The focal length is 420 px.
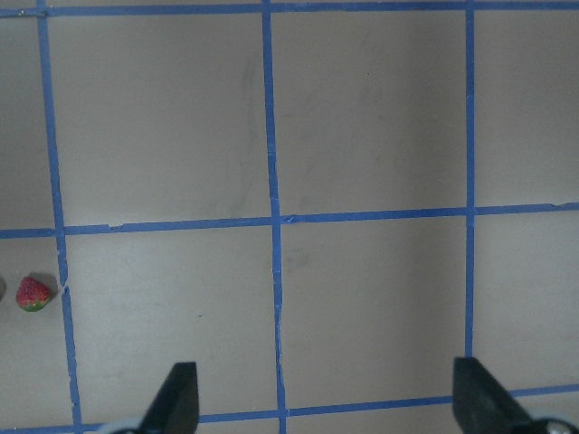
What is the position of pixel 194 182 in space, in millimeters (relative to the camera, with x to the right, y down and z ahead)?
(-109, -41, 479)

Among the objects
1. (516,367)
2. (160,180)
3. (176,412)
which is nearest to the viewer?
(176,412)

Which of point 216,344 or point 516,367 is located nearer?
point 216,344

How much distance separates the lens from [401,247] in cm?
50.6

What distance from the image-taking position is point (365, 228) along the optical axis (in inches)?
19.71

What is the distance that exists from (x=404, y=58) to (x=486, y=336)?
1.167ft

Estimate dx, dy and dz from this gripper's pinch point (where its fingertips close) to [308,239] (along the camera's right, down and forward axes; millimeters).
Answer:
(9, -33, 336)

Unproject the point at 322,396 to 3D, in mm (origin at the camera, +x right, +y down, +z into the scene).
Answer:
(39, 221, 520)

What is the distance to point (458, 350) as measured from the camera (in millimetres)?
527

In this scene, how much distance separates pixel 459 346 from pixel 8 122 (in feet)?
1.926

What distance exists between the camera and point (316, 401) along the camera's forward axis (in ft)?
1.707

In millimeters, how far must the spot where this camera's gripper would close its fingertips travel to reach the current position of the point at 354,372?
389

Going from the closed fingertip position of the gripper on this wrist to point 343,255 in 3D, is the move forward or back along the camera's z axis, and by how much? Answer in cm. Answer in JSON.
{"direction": "forward", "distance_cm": 34.2}

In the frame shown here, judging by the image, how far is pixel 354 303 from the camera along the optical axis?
0.510 m

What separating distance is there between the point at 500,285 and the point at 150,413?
1.667ft

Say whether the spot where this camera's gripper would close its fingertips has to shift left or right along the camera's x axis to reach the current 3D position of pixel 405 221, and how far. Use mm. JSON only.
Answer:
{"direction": "right", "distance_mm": 125}

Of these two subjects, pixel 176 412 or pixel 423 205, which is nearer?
pixel 176 412

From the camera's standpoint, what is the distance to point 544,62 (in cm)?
49.4

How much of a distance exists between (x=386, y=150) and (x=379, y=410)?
32.3cm

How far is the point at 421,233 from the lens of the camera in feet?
1.662

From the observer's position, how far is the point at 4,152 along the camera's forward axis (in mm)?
459

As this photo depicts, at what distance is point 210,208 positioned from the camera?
48.3cm

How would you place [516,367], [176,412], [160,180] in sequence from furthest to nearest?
[516,367]
[160,180]
[176,412]

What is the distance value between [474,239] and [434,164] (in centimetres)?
10.6

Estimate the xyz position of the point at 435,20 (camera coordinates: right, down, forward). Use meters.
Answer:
(0.165, -0.227, 0.479)

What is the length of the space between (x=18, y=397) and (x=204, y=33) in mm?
472

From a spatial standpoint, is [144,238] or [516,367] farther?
[516,367]
